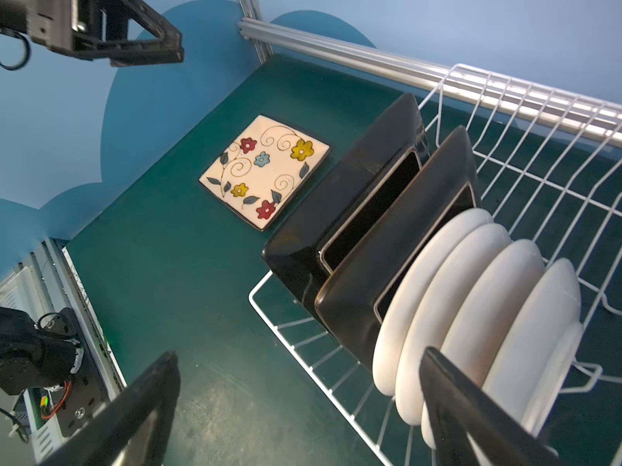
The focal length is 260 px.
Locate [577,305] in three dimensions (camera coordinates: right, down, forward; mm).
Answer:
(209, 53, 226)

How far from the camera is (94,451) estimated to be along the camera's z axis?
62mm

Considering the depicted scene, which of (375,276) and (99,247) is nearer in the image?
(375,276)

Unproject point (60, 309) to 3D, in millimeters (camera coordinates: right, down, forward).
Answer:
(-491, 140, 490)

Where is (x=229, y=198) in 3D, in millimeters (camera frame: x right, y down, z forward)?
(-163, -66, 507)

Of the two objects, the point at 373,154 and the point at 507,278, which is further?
the point at 373,154

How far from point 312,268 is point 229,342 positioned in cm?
24.9

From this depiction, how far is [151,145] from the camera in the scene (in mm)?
651

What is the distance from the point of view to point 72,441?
61 mm

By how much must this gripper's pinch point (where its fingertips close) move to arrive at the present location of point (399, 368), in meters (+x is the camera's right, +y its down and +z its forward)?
(0.077, 0.056, 0.122)

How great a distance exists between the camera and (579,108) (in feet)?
1.157

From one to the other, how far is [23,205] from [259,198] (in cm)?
52.4

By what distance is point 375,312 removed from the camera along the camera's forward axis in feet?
0.708

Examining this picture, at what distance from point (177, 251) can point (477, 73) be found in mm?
596

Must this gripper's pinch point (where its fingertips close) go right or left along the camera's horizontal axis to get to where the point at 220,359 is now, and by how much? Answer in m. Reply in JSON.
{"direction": "left", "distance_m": 0.131}

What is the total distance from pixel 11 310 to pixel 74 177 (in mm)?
334

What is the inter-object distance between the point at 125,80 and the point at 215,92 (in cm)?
23.2

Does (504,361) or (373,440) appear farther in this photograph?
(373,440)

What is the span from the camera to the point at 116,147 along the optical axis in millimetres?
591

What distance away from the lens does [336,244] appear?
0.241m

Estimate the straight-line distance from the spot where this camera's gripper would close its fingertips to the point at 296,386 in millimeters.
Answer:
310

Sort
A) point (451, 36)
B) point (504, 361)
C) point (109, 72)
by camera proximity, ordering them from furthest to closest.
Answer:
point (109, 72), point (451, 36), point (504, 361)

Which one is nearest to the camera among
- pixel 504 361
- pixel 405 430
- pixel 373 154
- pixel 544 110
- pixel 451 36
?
pixel 504 361

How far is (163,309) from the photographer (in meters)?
0.453

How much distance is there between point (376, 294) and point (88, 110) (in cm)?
68.2

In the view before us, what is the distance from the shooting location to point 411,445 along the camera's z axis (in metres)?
0.320

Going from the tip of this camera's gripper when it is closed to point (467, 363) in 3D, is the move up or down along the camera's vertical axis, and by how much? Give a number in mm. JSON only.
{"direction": "down", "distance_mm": 42}
